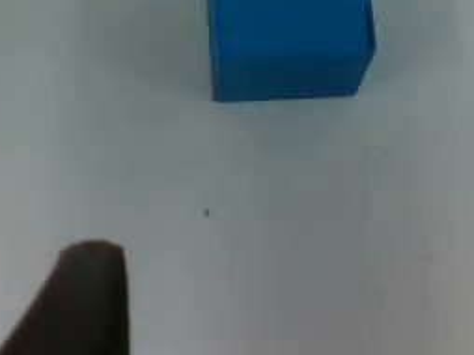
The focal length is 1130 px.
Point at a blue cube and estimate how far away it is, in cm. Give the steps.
Pixel: (290, 2)
Edge pixels: (207, 9), (373, 0)
Apparent span = √((373 − 207)² + (9 − 0)²) = 166 px
Physical span ≈ 5.1 cm
Depth = focal length × physical span ÷ apparent span = 1130 × 5.1 ÷ 166 = 34.7 cm
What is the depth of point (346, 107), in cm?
39.1
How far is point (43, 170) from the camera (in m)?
0.384
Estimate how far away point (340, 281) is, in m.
0.368
